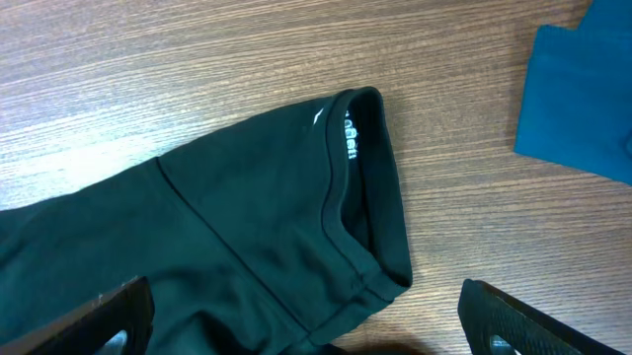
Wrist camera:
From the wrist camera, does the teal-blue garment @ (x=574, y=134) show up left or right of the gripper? Hmm, right.
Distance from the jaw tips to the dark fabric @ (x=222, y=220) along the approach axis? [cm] Looks like 11.6 centimeters.
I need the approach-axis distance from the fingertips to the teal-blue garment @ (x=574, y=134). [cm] Still 11.5 centimeters.
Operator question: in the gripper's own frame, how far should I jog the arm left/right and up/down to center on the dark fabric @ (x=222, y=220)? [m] The sideways and vertical offset from the gripper's axis to the dark fabric @ (x=222, y=220) is 0.063 meters to the left and 0.048 meters down.
